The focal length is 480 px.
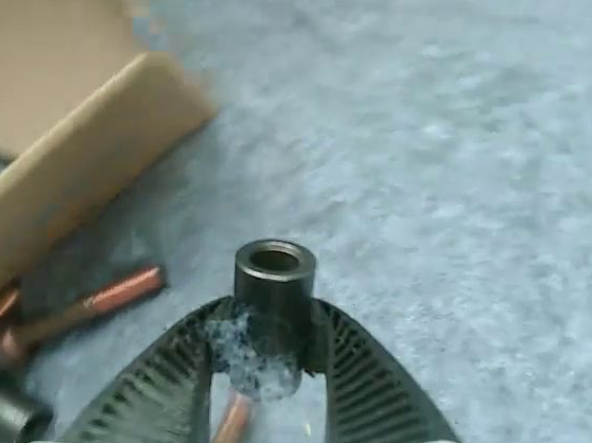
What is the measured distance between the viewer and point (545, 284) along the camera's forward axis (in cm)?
15.6

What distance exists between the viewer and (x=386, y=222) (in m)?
0.170

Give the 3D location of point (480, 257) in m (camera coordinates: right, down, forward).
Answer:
(0.062, 0.012, 0.162)

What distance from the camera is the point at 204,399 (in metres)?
0.093

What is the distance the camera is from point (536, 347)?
156 millimetres

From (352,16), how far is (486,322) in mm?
119

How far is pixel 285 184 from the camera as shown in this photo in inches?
7.06

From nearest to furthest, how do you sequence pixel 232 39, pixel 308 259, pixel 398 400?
pixel 398 400 → pixel 308 259 → pixel 232 39

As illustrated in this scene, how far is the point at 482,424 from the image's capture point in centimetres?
15.8

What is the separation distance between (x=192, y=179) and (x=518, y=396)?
0.455 ft

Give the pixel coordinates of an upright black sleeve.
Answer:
(275, 275)

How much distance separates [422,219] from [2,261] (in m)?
0.160

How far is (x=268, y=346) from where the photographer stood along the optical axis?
0.350ft

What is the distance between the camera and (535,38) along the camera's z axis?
0.162 meters

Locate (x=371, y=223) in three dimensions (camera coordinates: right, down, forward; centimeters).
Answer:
(2.7, 0.1, 17.1)

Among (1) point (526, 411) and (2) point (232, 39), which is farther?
(2) point (232, 39)

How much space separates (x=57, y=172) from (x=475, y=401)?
160mm

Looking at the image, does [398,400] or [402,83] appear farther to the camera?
[402,83]
